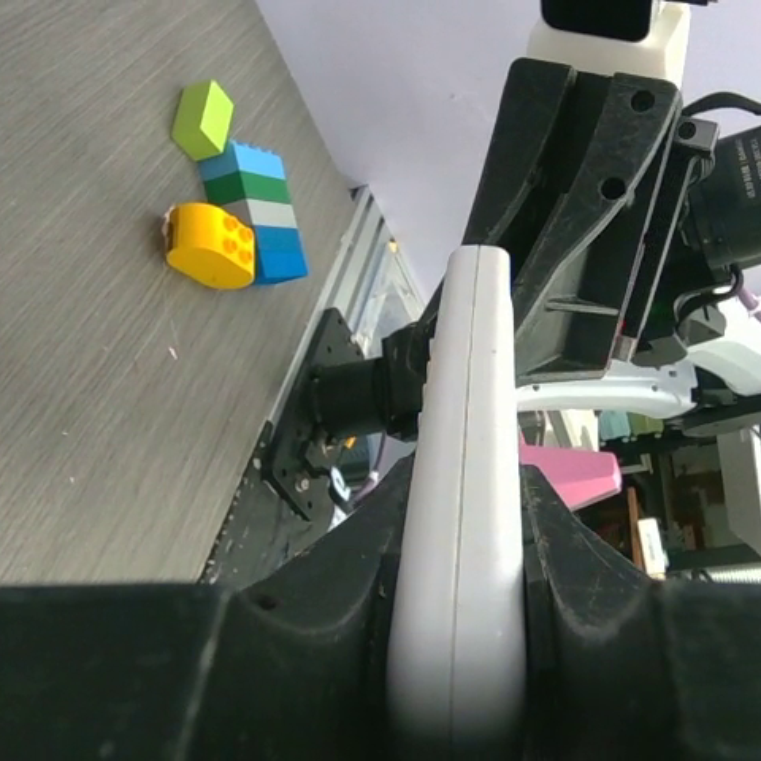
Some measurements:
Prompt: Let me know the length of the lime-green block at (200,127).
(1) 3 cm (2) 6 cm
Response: 2

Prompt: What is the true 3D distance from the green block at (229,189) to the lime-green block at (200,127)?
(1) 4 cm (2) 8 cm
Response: 1

